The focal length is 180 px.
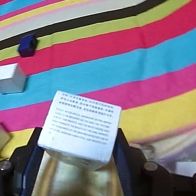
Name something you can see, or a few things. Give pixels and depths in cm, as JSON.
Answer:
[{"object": "squarer white box", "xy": [80, 130], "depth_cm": 9.6}, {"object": "striped cloth", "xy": [134, 43], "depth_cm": 30.7}]

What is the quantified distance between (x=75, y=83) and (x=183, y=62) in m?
0.176

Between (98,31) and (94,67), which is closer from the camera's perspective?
(94,67)

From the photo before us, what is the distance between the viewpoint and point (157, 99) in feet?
0.788

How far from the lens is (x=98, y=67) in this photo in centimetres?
28.7

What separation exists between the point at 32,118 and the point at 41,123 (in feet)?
0.060

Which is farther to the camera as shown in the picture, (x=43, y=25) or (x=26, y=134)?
(x=43, y=25)

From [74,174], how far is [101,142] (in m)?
0.085

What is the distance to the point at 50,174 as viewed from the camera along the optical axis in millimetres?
159

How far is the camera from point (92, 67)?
29.0 cm

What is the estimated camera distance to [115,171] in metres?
0.165

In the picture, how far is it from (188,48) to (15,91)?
30.2 cm

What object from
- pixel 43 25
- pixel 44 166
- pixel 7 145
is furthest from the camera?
pixel 43 25

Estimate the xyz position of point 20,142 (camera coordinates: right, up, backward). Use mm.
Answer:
(-109, -65, -231)

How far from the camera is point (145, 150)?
0.209 meters

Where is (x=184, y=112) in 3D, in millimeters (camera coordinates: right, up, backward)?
(118, -21, -223)

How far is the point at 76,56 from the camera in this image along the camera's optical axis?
31.0 centimetres

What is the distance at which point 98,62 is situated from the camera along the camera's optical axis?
0.293 m
